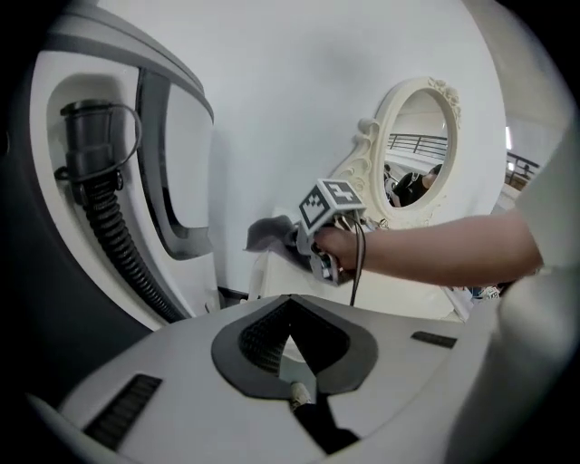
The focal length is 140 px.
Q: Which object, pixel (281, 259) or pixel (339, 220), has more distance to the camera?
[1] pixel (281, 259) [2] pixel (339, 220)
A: 1
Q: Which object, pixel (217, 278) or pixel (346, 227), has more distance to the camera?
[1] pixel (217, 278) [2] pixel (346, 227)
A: 1
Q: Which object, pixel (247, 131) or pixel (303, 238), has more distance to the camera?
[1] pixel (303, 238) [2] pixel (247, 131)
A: 2
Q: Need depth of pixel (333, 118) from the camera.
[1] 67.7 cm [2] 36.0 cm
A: 2
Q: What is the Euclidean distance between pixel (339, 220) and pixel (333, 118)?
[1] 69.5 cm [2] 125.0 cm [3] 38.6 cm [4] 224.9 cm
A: 3
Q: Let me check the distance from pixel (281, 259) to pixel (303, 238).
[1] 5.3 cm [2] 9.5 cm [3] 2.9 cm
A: 2
